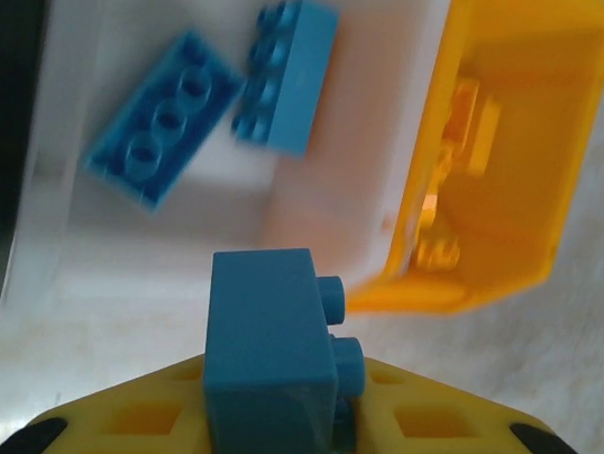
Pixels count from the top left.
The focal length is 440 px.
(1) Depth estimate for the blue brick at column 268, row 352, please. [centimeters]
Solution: 6.6 cm from the camera.
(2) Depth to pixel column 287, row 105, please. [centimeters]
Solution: About 18.1 cm from the camera.
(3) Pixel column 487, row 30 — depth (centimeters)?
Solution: 22.9 cm.
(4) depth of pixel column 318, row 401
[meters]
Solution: Its depth is about 0.064 m.
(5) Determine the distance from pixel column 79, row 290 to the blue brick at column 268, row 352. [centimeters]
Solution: Somewhere around 15.1 cm.
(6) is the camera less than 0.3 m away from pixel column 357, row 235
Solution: yes
